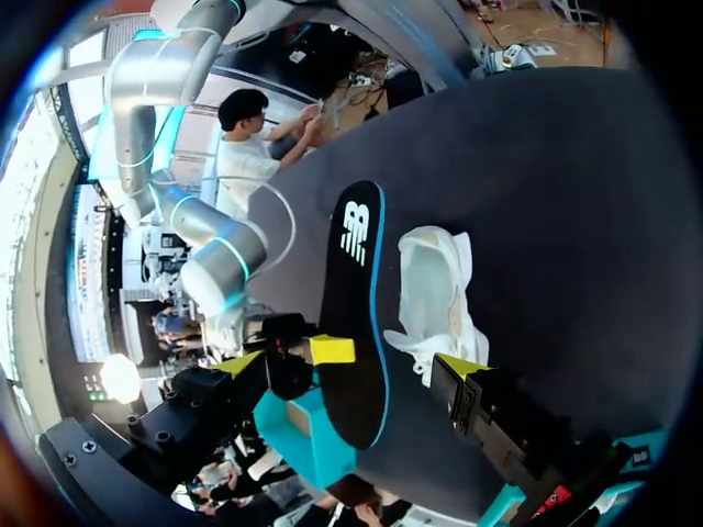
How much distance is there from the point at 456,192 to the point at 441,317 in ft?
0.68

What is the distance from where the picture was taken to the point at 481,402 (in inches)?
2.13

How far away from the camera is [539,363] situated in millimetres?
240

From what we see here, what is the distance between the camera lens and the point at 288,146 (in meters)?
1.23

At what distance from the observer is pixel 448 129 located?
339 mm

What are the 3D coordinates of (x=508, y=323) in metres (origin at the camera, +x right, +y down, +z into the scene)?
(0.238, 0.083, 0.285)

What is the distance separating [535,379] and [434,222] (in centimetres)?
31.7

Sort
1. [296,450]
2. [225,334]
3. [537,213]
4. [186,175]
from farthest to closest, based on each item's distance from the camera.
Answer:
1. [186,175]
2. [296,450]
3. [225,334]
4. [537,213]

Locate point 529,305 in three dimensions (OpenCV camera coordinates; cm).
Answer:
(26.3, 5.4, 26.2)

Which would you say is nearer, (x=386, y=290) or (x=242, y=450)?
(x=386, y=290)

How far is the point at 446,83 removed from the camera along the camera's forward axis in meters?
0.56

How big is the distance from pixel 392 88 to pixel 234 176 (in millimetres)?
922

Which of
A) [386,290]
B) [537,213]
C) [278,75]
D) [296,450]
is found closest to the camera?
[537,213]

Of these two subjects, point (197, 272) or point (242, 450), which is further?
point (242, 450)

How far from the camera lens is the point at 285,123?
3.851ft

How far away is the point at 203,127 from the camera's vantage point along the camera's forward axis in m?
2.73

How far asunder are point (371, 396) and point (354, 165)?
48.2 centimetres

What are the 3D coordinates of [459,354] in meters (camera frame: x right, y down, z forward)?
(0.137, 0.107, 0.254)

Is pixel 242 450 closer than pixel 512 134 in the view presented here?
No

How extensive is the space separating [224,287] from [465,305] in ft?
1.19

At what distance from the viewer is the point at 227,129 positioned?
89.3 cm

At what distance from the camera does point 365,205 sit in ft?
0.66

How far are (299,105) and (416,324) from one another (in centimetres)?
201.4
